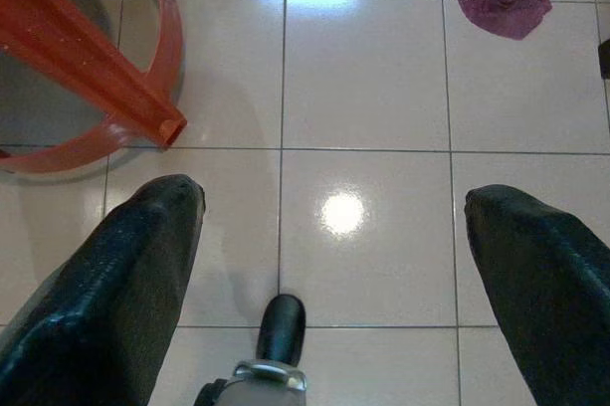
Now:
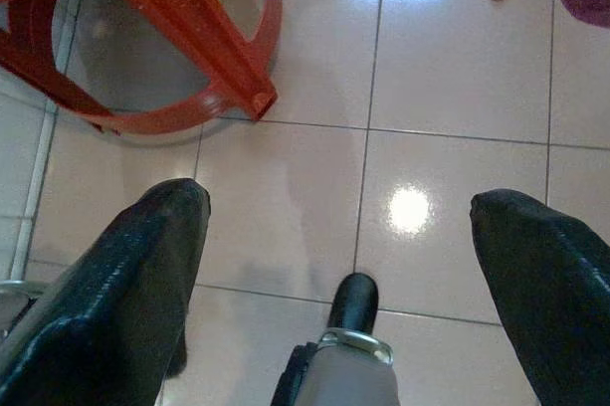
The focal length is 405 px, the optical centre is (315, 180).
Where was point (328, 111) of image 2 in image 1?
[241, 133]
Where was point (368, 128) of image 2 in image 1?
[282, 148]
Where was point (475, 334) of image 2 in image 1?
[400, 340]
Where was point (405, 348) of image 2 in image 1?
[336, 362]
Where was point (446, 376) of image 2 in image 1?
[376, 385]
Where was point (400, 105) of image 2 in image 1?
[312, 123]
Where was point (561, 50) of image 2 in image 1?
[456, 62]
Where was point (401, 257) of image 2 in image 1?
[324, 273]
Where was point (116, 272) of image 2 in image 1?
on the gripper
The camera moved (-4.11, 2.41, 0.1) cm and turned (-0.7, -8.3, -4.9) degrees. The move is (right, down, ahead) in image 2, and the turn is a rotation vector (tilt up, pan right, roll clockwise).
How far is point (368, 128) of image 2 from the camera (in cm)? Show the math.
Same point in image 1: (282, 148)
Lens distortion: small
Corrected for the turn = (282, 148) rotated by (0.7, 8.3, 4.9) degrees = (344, 143)
Disparity in x = 344 − 368 = -24 px
Pixels from centre = 344 − 315 = 29 px
Depth = (focal length × move right − pixels from centre × move ahead) / disparity = (405 × (-4.11) − 29 × 0.1) / (-24) = (-1664.55 − 2.9) / (-24) = -1667.45 / (-24) = 69.5 cm
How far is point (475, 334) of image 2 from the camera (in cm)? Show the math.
Same point in image 1: (400, 340)
Lens distortion: small
Corrected for the turn = (400, 340) rotated by (0.7, 8.3, 4.9) degrees = (448, 350)
Disparity in x = 448 − 475 = -27 px
Pixels from centre = 448 − 315 = 133 px
Depth = (focal length × move right − pixels from centre × move ahead) / disparity = (405 × (-4.11) − 133 × 0.1) / (-27) = (-1664.55 − 13.3) / (-27) = -1677.85 / (-27) = 62.1 cm
